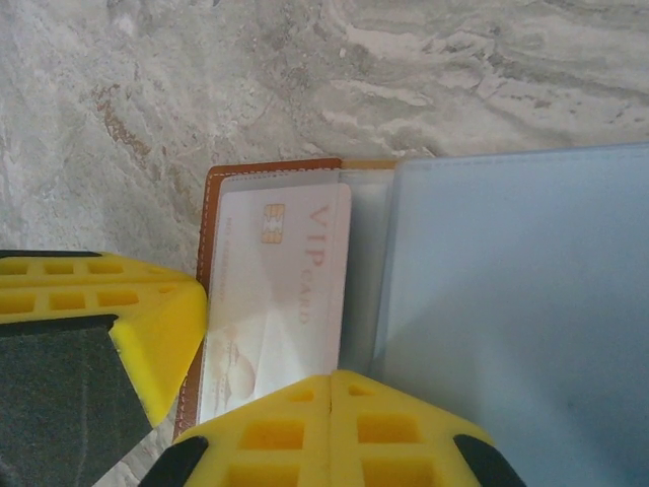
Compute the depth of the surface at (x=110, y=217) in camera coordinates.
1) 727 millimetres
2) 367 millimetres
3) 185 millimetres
3
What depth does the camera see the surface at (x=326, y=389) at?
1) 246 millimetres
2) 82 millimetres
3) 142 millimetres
2
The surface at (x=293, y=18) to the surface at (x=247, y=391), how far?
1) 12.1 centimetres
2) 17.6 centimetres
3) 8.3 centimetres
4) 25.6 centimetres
1
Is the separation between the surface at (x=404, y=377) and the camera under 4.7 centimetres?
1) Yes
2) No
2
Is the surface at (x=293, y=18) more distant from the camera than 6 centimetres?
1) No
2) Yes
2
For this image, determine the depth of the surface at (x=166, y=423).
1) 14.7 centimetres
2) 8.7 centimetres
1
